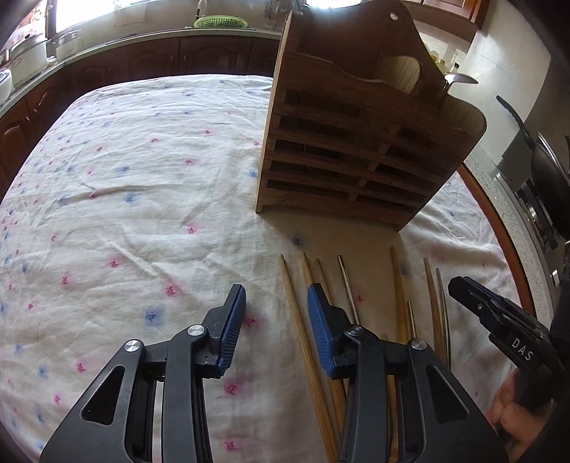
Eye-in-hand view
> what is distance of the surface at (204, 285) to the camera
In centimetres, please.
12.6
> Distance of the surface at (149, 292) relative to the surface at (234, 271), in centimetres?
5.6
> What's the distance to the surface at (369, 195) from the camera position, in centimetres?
14.9
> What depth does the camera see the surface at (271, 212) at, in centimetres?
16.7
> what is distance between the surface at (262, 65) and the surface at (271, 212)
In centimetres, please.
108.5
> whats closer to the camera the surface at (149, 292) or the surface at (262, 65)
surface at (149, 292)
